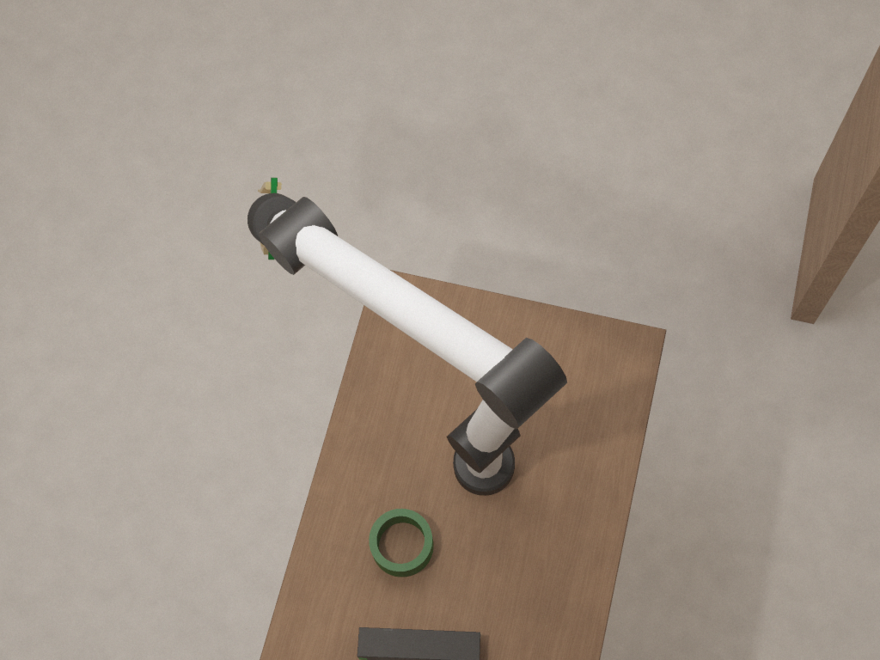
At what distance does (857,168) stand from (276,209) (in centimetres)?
121.4

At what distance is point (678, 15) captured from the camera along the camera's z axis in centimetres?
329.0

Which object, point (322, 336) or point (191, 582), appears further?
point (322, 336)

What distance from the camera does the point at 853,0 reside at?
3286 mm

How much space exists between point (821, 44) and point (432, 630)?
1980 mm

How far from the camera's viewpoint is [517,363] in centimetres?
154.4

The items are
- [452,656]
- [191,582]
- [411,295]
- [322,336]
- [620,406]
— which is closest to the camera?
[411,295]

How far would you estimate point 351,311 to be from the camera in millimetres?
3024

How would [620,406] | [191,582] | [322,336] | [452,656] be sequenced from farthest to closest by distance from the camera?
[322,336] → [191,582] → [620,406] → [452,656]

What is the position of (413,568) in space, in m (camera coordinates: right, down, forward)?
(-0.041, 0.374, 2.015)

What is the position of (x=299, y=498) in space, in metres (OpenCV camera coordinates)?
(-0.313, 0.376, 2.864)

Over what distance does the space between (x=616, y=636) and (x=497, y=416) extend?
1234mm

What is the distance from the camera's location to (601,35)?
3276mm

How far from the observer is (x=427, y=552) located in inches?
79.65

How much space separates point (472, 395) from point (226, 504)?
0.921 m

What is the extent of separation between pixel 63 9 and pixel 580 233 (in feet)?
4.870

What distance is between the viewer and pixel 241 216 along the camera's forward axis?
3.125 metres

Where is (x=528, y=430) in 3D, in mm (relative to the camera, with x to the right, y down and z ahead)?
(148, 168, 2139)

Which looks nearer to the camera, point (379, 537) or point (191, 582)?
point (379, 537)

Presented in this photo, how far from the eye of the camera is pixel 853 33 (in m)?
3.251

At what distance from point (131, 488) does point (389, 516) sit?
1.041m

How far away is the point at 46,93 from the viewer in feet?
10.742
